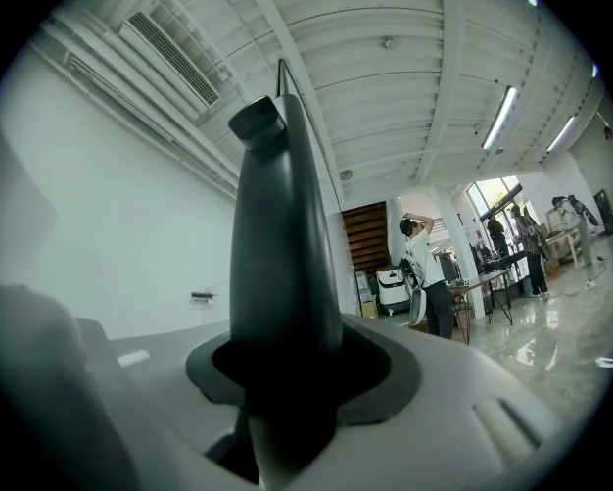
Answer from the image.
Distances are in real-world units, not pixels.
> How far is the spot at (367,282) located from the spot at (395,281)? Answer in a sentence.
The vector from the spot at (367,282) to the spot at (395,281) has a length of 0.60 metres.
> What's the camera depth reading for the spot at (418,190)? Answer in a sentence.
From the viewpoint of this photo, the spot at (418,190) is 2.37 metres away.
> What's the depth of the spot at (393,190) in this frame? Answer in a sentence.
The distance between the camera and the spot at (393,190) comes out to 2.59 metres.
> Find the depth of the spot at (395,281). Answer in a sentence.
From the lens, the spot at (395,281) is about 2.83 metres away.
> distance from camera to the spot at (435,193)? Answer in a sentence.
Measured from the camera, the spot at (435,193) is 2.21 metres away.
